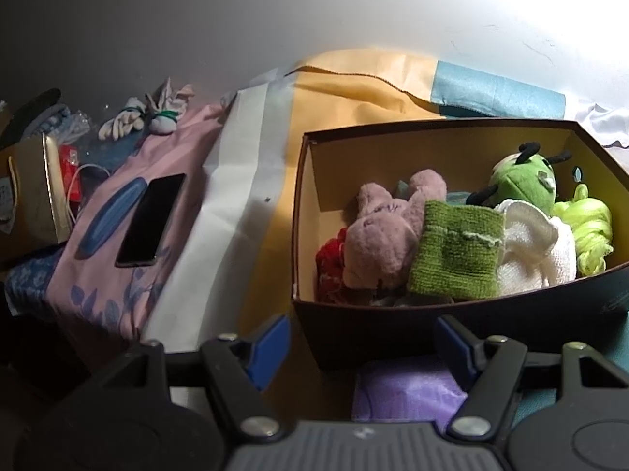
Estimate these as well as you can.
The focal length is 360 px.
Comparing the pink plush and the phone, the smaller distance from the camera belongs to the pink plush.
From the white cloth near x=539, y=249 to the green knit cloth near x=456, y=260 it is 7.3 centimeters.
Looking through the camera, the green plush toy near x=523, y=175 is about 29.4 centimeters away.
Of the dark cardboard box near x=338, y=160 and the white cloth near x=539, y=249, the shallower in depth is the white cloth.
The width of the green knit cloth near x=456, y=260 is 5.9 centimeters.
